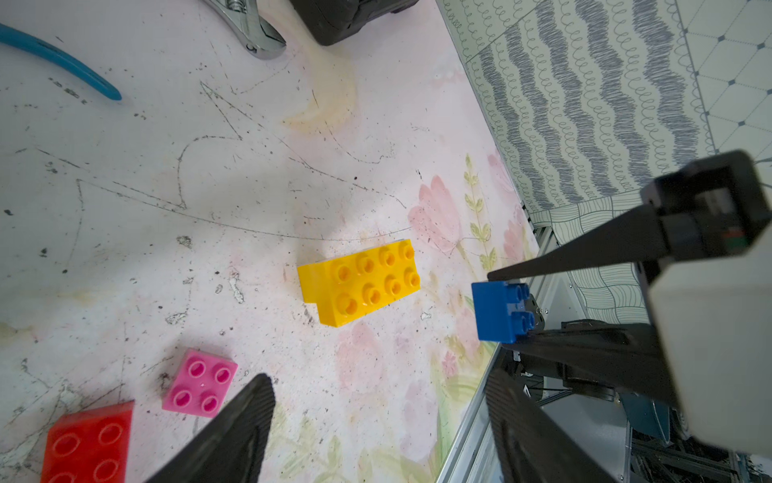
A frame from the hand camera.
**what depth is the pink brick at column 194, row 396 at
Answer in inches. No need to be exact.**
7 inches

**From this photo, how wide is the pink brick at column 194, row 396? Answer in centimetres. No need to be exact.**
3 centimetres

